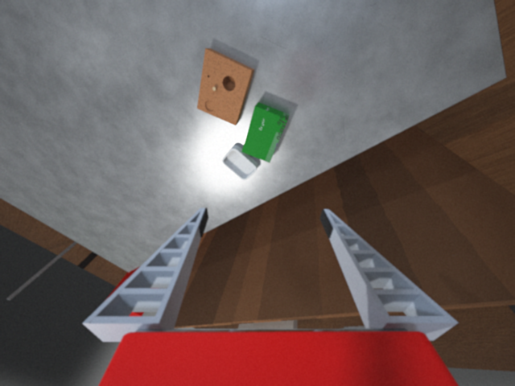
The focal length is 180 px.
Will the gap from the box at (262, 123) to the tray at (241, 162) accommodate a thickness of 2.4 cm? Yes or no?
no
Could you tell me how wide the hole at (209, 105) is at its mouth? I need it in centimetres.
2.2
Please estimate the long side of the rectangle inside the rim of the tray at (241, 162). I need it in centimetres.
7.8
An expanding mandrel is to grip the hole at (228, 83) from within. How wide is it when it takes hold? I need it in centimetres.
2.7
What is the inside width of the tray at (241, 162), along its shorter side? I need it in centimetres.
5.2
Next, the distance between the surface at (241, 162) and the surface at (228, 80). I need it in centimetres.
19.1
